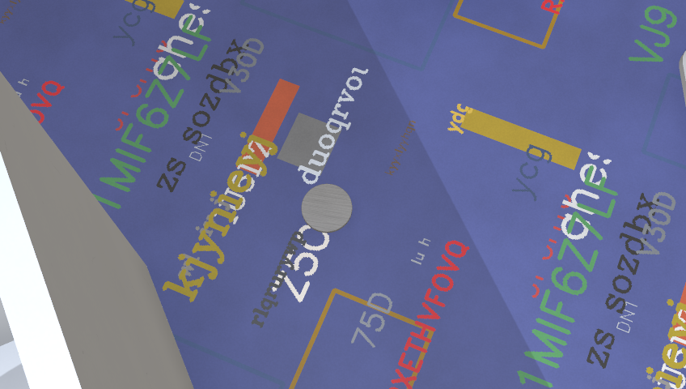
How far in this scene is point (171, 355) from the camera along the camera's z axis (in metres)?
0.362

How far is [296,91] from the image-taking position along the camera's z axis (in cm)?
44.7

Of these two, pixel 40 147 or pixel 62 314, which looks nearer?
pixel 62 314

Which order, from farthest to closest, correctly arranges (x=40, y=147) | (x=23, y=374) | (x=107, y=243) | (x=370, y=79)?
(x=370, y=79) → (x=23, y=374) → (x=107, y=243) → (x=40, y=147)

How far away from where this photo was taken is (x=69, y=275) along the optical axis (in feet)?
0.711

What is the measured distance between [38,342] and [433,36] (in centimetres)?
31.4

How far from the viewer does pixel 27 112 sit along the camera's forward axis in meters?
0.257

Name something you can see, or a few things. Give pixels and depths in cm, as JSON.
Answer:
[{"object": "coin", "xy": [326, 208], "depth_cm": 42.3}]

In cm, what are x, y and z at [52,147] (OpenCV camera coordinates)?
(-8.9, -1.4, 27.8)

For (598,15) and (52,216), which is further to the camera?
(598,15)

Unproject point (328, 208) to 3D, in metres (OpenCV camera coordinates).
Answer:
(-0.007, 0.007, 0.423)

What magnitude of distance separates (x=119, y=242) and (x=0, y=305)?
0.189 ft

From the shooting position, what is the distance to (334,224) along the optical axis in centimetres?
42.1

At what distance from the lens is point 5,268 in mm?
188

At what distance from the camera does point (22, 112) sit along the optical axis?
0.248 m

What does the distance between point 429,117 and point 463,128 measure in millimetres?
18

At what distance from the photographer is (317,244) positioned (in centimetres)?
41.9

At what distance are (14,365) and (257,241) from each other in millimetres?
119
